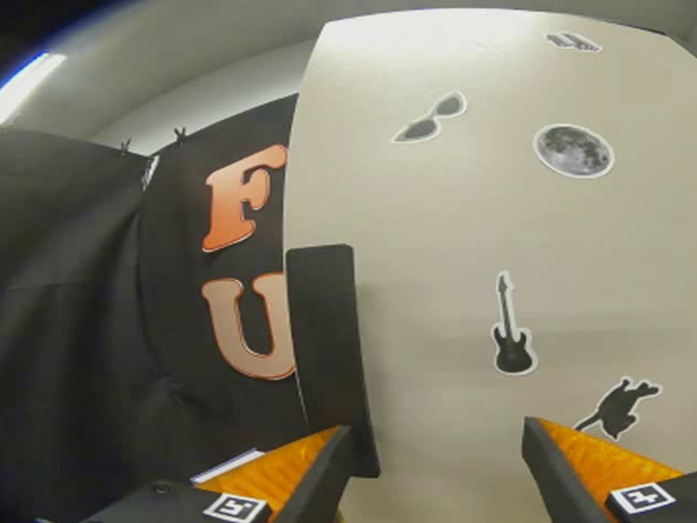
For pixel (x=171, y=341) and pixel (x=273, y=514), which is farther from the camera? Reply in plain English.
My answer is pixel (x=171, y=341).
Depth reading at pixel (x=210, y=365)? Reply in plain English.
Looks like 95.0 cm.
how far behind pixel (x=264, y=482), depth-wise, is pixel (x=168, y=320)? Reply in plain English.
93.7 cm behind.
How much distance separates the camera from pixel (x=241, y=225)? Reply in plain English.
Depth: 98.8 cm.
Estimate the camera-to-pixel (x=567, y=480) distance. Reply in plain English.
About 7.6 cm.
